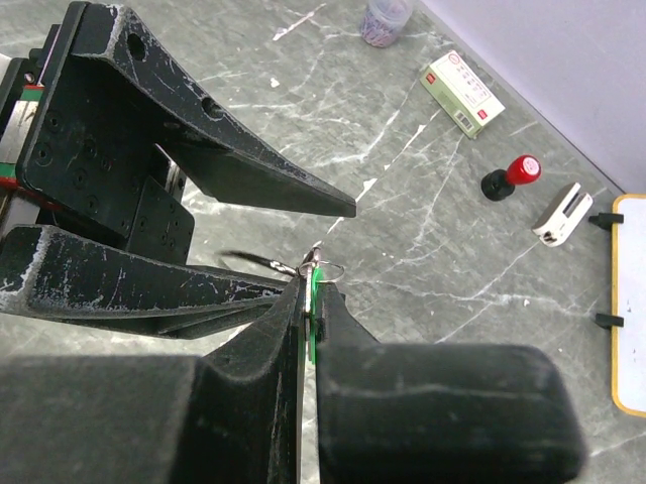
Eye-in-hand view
Question: what move in the camera's directions, left/right, up/down and forward/back, gets the whiteboard seen at [629, 234] to where the white stapler seen at [570, 206] is? Report lengths in millimetres.
Answer: Left by 83 mm / up by 39 mm / back by 0 mm.

Question: Is the green-and-white box seen at [449, 80] narrow enough to fit in the gripper, which opens to 40 mm? Answer yes or no.
Answer: No.

Question: If the white stapler were picked up and set down at the green-and-white box seen at [449, 80], which way would it have moved across the image: left or right?
Answer: Left.

Question: On the screen, to get to the green-and-white box seen at [449, 80], which vertical direction does the whiteboard seen at [629, 234] need to take?
Answer: Up.

Question: Suppose the fingers open to 20 mm. Is the white stapler too wide to slip between them? Answer yes or no.
Answer: Yes.

